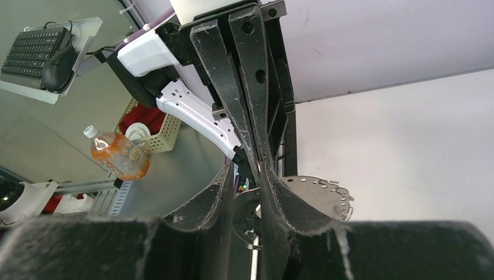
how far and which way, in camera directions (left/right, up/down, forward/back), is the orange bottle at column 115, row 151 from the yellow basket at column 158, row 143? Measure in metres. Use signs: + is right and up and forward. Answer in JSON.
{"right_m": -0.080, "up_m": -0.022, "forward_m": -0.098}

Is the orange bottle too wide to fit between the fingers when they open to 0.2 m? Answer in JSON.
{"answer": false}

